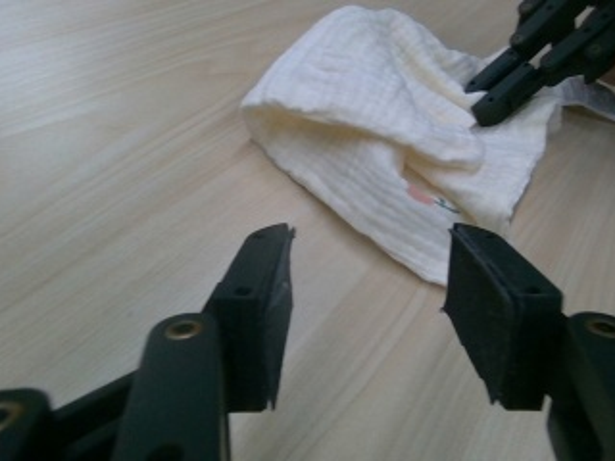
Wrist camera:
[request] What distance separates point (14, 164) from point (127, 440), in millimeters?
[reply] I'd say 177 millimeters.
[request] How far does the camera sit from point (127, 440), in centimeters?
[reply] Somewhere near 5.0 centimeters.
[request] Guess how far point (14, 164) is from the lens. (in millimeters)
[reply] Somewhere near 184 millimeters.
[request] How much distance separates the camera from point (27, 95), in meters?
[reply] Point (27, 95) sits about 0.207 meters away.
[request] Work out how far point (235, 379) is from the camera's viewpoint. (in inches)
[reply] Approximately 3.0 inches.
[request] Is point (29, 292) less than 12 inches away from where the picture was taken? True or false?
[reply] True.
